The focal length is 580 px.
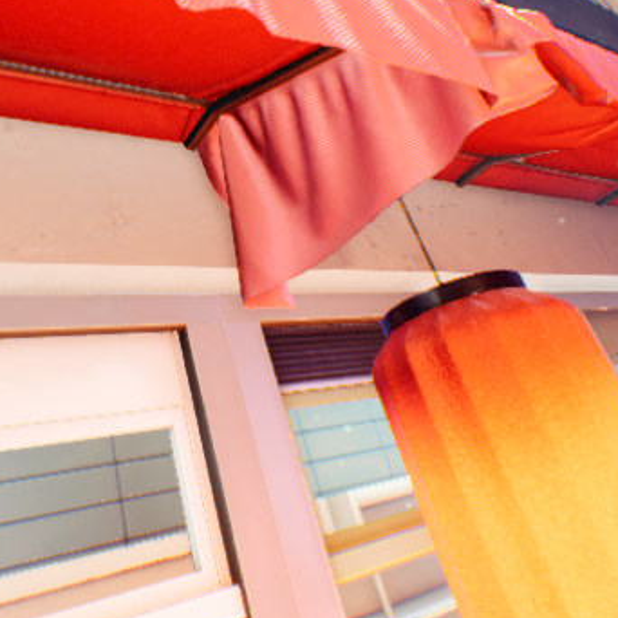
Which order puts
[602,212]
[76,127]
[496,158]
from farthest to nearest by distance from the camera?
1. [602,212]
2. [496,158]
3. [76,127]

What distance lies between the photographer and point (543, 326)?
3.91 feet

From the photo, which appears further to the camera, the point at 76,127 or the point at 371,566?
the point at 371,566

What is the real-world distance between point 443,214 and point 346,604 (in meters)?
2.41

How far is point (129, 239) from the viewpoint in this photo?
5.24ft

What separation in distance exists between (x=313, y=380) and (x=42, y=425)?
0.91 m

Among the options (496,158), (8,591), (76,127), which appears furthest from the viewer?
(496,158)

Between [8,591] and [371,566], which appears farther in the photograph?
[8,591]

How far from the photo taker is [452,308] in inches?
49.0

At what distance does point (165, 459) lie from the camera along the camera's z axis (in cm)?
352

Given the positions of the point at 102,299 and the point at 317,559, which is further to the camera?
the point at 317,559

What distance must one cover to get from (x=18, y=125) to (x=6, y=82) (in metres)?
0.15

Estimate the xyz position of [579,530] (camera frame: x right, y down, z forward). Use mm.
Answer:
(409, 333, 1086)

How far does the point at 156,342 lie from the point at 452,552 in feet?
3.06

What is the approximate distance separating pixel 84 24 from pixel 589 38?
20.1 ft

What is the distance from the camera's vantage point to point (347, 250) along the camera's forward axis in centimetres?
217

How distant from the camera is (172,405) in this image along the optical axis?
1.68 m

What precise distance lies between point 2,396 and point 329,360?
110cm

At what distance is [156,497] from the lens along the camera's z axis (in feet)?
11.2

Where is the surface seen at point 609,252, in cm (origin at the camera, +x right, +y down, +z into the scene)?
(161, -35, 352)

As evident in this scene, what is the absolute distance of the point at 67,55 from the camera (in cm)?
116

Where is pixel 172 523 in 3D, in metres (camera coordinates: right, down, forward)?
(-0.79, 1.17, 3.41)

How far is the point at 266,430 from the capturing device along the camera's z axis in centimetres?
177
